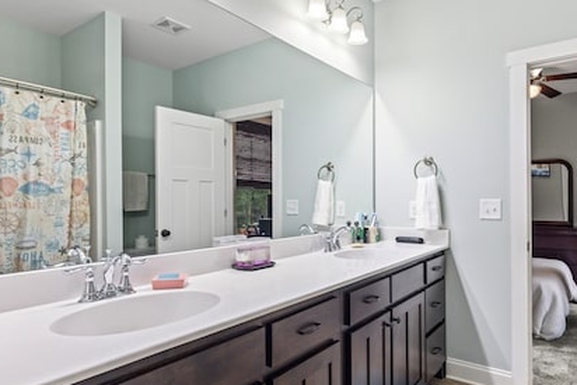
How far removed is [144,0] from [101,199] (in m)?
0.73

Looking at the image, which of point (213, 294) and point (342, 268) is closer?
point (213, 294)

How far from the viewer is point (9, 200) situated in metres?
1.18

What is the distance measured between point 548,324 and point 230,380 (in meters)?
2.83

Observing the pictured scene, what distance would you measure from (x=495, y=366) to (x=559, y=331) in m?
1.08

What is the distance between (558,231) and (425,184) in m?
3.41

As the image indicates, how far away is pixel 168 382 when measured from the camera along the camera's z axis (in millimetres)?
899

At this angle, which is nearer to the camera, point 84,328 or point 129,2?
point 84,328

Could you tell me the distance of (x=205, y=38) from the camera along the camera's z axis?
1676mm

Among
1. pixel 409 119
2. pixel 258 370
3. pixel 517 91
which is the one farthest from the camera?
pixel 409 119

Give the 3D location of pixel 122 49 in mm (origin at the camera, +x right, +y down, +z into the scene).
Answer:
(-562, -497, 1449)

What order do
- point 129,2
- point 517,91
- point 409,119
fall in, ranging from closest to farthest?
point 129,2 < point 517,91 < point 409,119

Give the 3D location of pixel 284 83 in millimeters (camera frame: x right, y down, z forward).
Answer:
(-3, -574, 2057)

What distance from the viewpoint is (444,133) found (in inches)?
91.8

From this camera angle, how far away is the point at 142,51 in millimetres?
1508

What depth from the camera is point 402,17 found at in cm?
255

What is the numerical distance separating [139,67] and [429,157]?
172cm

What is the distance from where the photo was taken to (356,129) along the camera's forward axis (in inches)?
101

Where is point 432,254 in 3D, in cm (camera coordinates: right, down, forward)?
(83, 35, 210)

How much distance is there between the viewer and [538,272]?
2.96 meters

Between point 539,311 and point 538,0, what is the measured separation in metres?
2.18

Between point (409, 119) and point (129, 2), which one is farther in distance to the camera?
point (409, 119)

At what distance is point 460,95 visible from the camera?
2270mm
